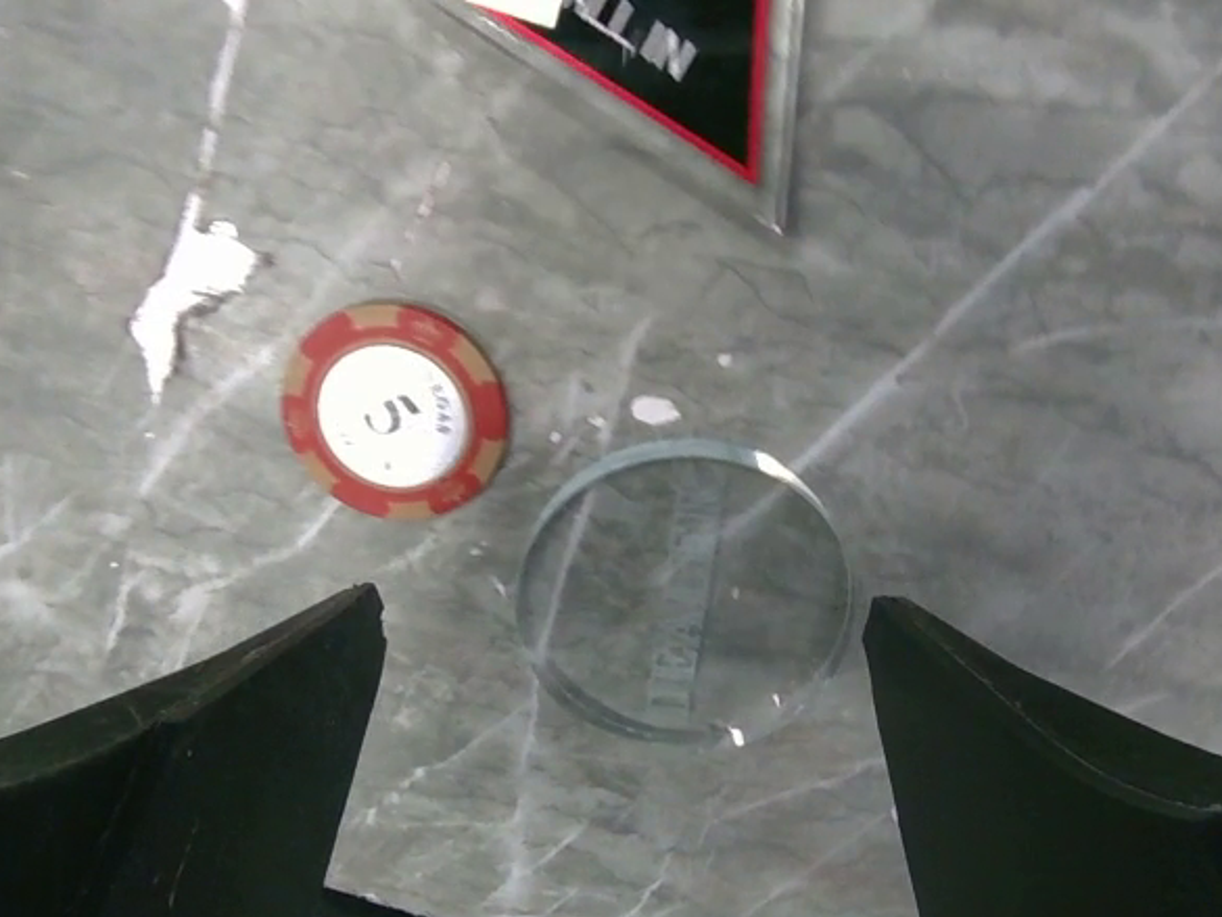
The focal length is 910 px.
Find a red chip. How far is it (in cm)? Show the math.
Location: (395, 408)
Edges: (331, 316), (459, 507)
Size in the image = √((459 − 331)² + (507 − 316)²) = 230 px
True size ≈ 4.0 cm
Distance = focal length × true size ÷ size in the image = 910 × 4.0 ÷ 230 = 15.8 cm
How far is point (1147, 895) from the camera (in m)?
0.064
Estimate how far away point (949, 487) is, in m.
0.168
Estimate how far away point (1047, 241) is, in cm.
15.1
